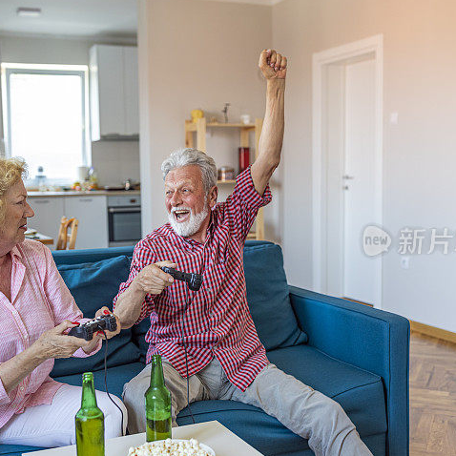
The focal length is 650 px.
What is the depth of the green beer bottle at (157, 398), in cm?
155.8
